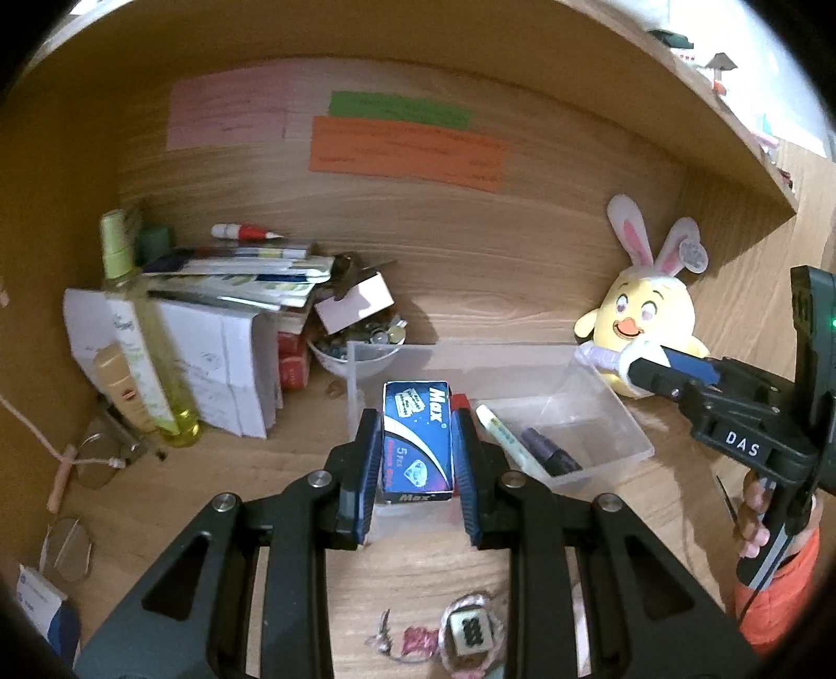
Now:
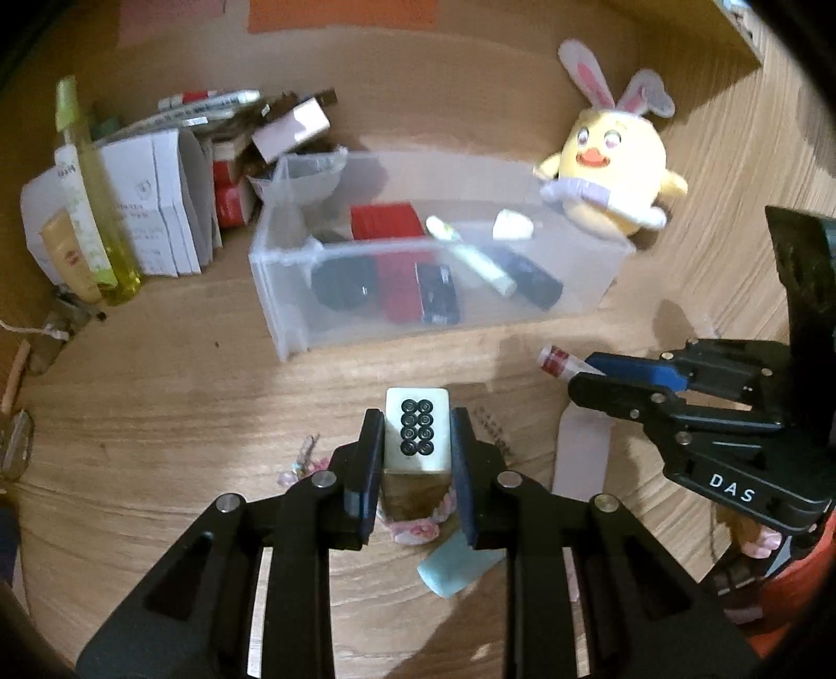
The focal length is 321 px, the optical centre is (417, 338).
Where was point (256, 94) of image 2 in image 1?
[323, 270]
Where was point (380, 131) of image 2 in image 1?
[435, 293]
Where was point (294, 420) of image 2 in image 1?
[373, 599]
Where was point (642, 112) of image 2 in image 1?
[678, 271]
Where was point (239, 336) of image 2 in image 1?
hidden
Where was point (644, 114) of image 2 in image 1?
[679, 272]
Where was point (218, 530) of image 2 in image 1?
on the gripper
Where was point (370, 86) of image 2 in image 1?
[429, 248]
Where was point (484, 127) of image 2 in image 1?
[531, 290]
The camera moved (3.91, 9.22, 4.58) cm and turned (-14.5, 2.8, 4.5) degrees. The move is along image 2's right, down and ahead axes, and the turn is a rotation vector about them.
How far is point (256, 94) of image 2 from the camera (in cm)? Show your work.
Match in image 1: (323, 270)
Lens distortion: too large to triangulate
Depth ≈ 18.1 cm
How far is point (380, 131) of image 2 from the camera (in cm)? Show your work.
Match in image 1: (435, 293)
Lens distortion: too large to triangulate
Depth ≈ 32.1 cm
